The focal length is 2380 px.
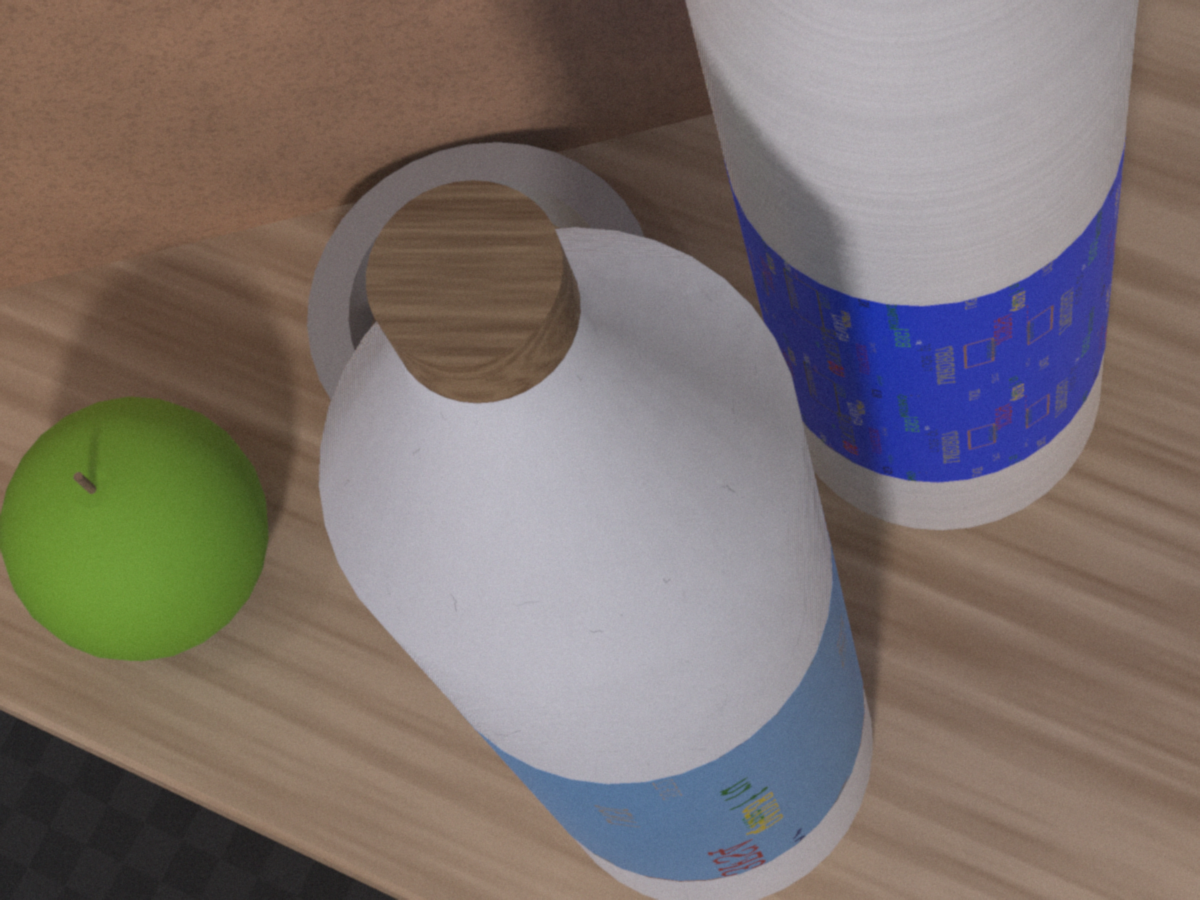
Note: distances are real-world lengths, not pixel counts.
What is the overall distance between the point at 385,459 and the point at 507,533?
2.5cm

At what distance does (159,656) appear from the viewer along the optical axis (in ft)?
2.121

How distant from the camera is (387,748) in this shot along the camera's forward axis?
0.657 metres

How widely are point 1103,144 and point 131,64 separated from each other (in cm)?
27.0

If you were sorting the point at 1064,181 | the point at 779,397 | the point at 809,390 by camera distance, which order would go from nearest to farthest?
the point at 779,397 < the point at 1064,181 < the point at 809,390

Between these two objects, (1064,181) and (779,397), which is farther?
(1064,181)

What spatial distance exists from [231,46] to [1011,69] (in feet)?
0.864

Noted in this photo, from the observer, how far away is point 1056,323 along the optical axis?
1.779ft

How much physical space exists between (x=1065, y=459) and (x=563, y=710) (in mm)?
255

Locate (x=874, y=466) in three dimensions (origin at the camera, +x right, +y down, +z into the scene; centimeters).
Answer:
(7.1, 0.4, 61.5)

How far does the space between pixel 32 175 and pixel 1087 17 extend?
0.341 metres

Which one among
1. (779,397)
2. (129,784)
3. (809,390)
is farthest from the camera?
(129,784)

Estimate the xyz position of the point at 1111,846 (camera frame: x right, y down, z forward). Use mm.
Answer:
(132, 103, 616)

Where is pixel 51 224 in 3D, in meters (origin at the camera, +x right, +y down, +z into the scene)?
(-0.160, -0.066, 0.695)

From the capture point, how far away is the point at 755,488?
0.408m

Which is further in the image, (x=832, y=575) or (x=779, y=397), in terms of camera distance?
(x=832, y=575)

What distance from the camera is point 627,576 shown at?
39.7 centimetres

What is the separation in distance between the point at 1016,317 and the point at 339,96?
22.3 cm

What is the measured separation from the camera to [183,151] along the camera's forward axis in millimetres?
671

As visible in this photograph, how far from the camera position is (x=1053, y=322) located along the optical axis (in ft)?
1.772

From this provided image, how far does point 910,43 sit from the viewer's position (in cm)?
42.4

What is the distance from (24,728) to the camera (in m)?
1.452

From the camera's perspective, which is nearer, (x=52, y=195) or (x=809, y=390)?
(x=809, y=390)
